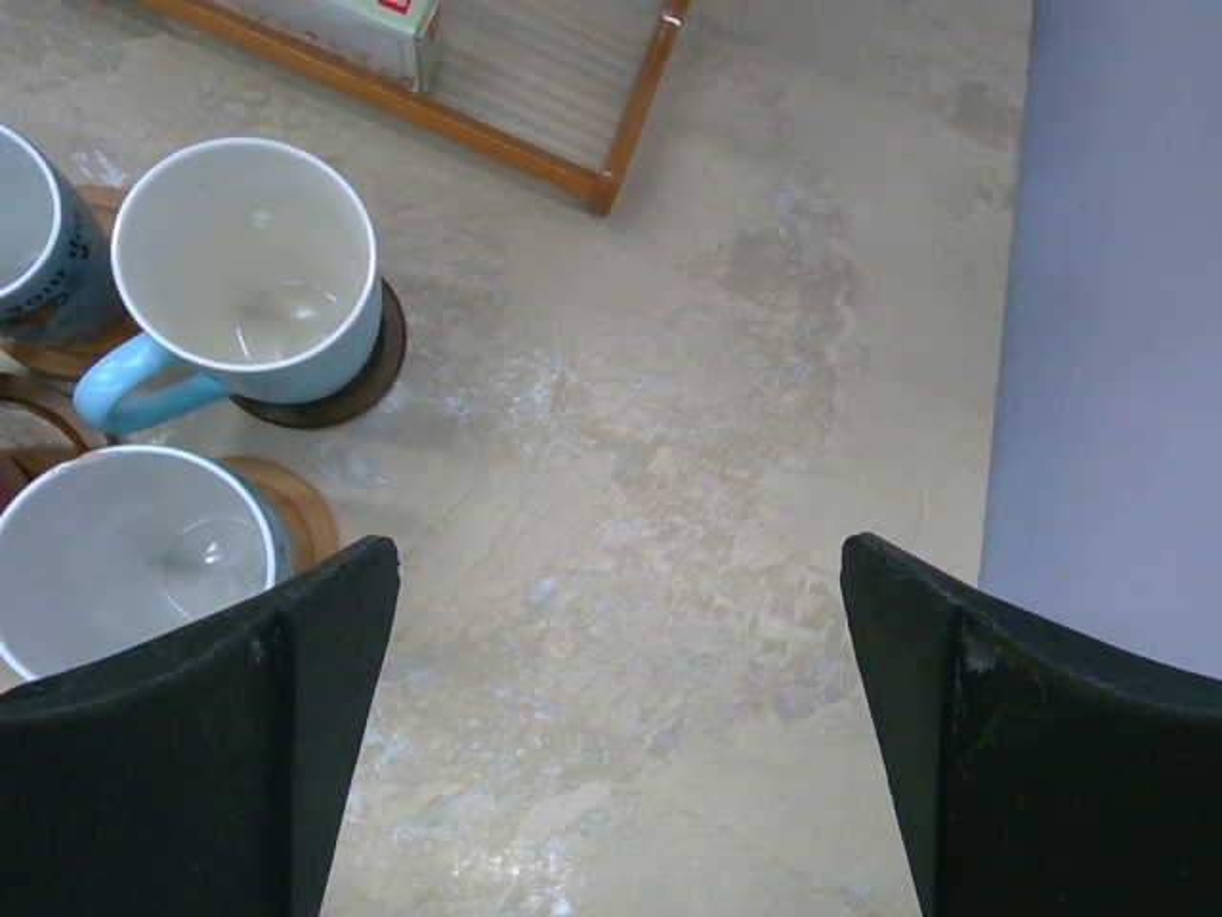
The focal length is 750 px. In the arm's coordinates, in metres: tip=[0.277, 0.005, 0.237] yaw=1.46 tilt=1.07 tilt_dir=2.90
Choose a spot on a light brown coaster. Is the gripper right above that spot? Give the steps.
Light brown coaster: pixel (69, 362)
Spot straight below the gripper: (512, 575)
Error right in the picture ≈ -0.197 m
Error up in the picture ≈ 0.091 m
Picture right, in the arm's axes = (cos(yaw), sin(yaw)) = (cos(1.46), sin(1.46)) = (0.111, 0.994)
Picture up, in the arm's axes = (-sin(yaw), cos(yaw)) = (-0.994, 0.111)
Move = error right * picture right + error up * picture up = -0.197 * (0.111, 0.994) + 0.091 * (-0.994, 0.111) = (-0.112, -0.186) m
Target = tip + move = (0.277, 0.005) + (-0.112, -0.186) = (0.165, -0.181) m
Distance to move = sqrt((-0.112)^2 + (-0.186)^2) = 0.217 m
Lined up (within 0.02 m)? 0.217 >= 0.02, so no
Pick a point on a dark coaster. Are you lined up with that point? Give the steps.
Dark coaster: pixel (367, 390)
Spot straight below the gripper: (512, 575)
Error right in the picture ≈ -0.072 m
Error up in the picture ≈ 0.087 m
Picture right, in the arm's axes = (cos(yaw), sin(yaw)) = (cos(1.46), sin(1.46)) = (0.111, 0.994)
Picture up, in the arm's axes = (-sin(yaw), cos(yaw)) = (-0.994, 0.111)
Move = error right * picture right + error up * picture up = -0.072 * (0.111, 0.994) + 0.087 * (-0.994, 0.111) = (-0.094, -0.062) m
Target = tip + move = (0.277, 0.005) + (-0.094, -0.062) = (0.183, -0.057) m
Distance to move = sqrt((-0.094)^2 + (-0.062)^2) = 0.113 m
Lined up (within 0.02 m)? 0.113 >= 0.02, so no
